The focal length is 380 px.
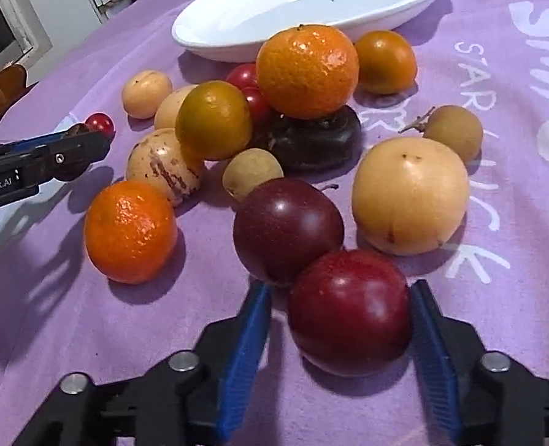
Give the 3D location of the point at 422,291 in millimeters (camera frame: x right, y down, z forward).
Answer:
(42, 21, 103)

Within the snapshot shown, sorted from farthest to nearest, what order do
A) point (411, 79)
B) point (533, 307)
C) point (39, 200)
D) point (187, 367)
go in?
point (39, 200) > point (411, 79) > point (533, 307) > point (187, 367)

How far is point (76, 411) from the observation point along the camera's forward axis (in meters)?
0.064

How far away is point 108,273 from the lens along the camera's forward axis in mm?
160

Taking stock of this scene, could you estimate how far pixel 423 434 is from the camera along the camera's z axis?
9.8 cm

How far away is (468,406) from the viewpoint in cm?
6.3

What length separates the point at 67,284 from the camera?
0.197 metres

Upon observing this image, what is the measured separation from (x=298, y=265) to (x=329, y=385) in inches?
1.70

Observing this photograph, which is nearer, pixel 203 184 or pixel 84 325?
pixel 84 325

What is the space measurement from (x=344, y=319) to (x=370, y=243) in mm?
46

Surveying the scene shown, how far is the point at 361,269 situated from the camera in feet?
0.338

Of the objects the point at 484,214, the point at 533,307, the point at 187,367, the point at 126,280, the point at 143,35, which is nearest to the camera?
the point at 187,367

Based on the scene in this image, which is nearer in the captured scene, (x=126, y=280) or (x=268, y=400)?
(x=268, y=400)

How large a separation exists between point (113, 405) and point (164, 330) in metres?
0.084

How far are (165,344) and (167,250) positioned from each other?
0.041 meters

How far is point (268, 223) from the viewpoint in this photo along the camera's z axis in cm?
12.6

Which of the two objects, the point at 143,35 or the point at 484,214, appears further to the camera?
the point at 143,35

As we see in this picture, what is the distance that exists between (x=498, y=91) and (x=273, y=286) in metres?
0.163

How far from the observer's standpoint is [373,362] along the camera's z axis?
101mm

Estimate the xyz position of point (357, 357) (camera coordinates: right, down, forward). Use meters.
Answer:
(0.022, 0.038, 0.099)

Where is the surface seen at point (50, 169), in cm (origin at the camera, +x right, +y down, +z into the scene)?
(-12.7, -2.7, 18.3)

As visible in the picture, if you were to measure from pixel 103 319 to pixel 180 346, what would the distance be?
0.167 feet

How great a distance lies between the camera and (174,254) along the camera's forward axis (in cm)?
18.2
